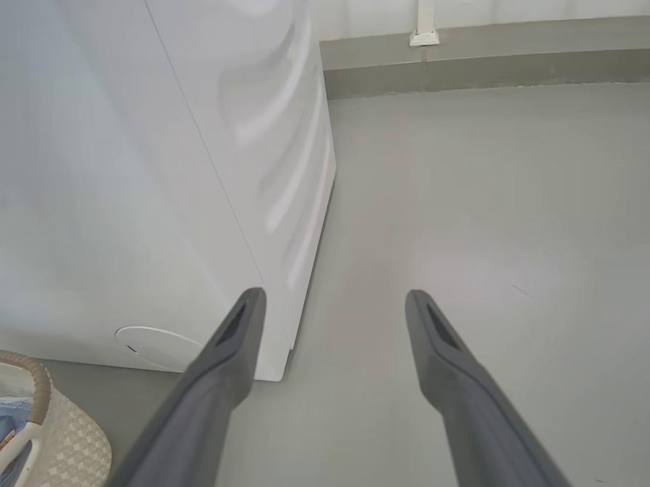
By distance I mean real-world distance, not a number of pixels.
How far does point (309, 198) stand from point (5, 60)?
1.140ft

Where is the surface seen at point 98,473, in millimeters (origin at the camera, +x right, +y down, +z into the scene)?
(-218, 221, 333)

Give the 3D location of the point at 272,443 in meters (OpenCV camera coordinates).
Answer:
(-0.053, 0.199, 0.354)

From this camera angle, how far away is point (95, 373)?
17.13 inches

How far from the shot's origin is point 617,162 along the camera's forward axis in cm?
56.0

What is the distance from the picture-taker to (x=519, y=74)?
2.509 feet

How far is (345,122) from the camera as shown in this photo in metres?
0.790

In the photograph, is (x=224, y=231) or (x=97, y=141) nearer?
(x=97, y=141)

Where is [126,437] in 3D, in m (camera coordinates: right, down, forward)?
(-0.213, 0.209, 0.377)

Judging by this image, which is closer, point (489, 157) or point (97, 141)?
point (97, 141)

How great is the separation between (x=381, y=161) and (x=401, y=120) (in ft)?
0.505

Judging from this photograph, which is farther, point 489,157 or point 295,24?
point 489,157

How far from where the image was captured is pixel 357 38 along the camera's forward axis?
0.930 metres

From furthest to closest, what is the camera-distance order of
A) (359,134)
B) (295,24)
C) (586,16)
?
(586,16)
(359,134)
(295,24)

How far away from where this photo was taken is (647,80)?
71.5 cm

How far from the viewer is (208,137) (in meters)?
0.226

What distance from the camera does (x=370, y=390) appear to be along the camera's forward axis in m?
0.375

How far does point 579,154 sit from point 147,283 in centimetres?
67.5

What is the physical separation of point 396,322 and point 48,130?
0.371m

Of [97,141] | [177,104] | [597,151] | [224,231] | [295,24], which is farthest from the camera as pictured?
[597,151]

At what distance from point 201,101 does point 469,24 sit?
0.954 m

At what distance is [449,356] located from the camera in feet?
0.251

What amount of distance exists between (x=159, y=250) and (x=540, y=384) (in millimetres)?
369
